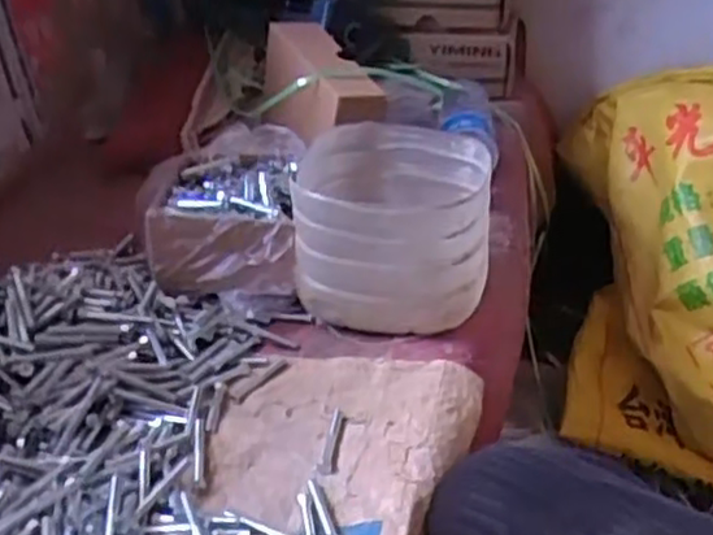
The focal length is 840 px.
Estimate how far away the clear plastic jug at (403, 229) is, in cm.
68.5
